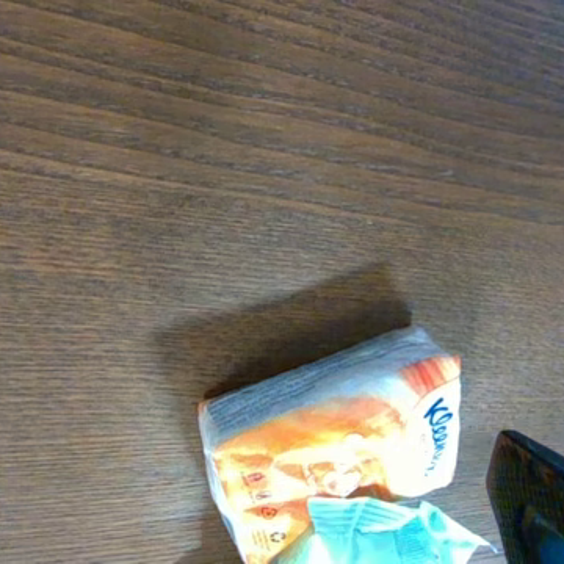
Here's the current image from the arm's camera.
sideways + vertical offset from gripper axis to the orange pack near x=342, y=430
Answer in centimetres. 2.8 centimetres right / 2.3 centimetres down.
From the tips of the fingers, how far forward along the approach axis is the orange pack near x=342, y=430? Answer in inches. 1.4 inches.
